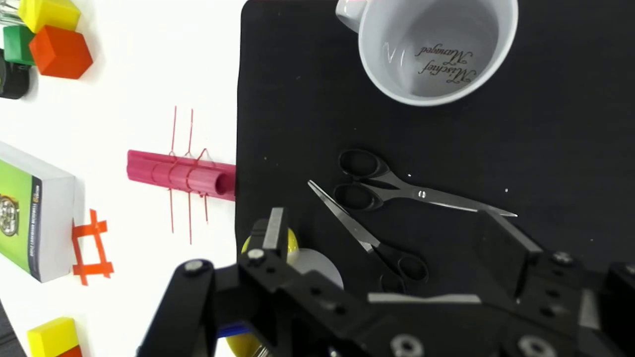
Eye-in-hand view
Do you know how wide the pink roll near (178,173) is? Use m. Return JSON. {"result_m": 0.044}
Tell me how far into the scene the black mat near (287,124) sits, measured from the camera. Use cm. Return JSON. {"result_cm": 38.1}
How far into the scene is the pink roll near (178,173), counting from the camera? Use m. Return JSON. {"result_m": 0.430}
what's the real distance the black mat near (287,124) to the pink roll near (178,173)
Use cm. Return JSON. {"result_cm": 15.1}
